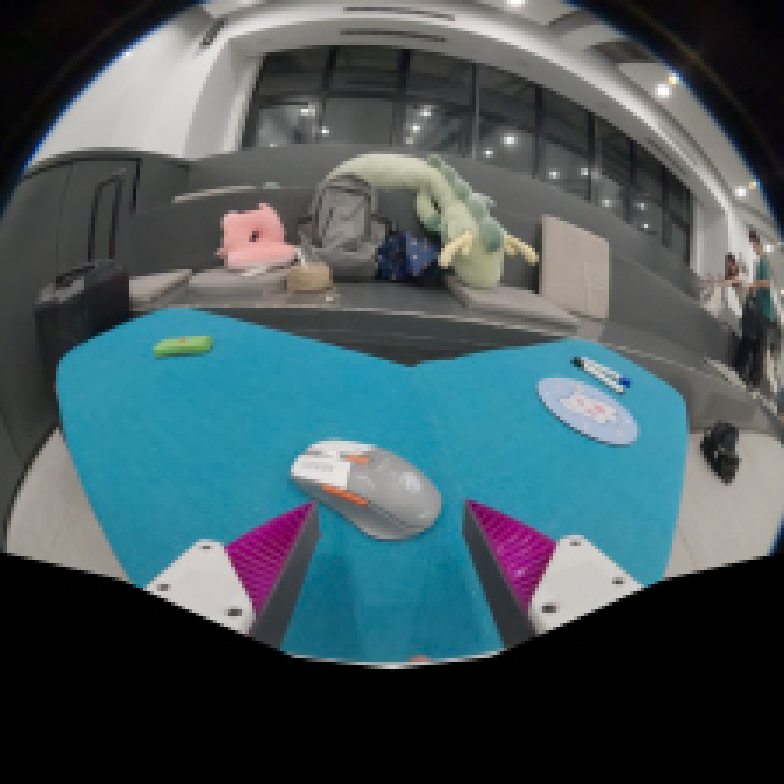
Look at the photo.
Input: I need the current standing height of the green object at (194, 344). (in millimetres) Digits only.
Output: 23
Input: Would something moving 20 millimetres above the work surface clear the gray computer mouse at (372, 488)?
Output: nope
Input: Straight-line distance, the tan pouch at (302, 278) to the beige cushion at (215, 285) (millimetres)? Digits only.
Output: 292
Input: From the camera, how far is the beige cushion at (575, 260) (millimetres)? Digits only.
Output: 1208
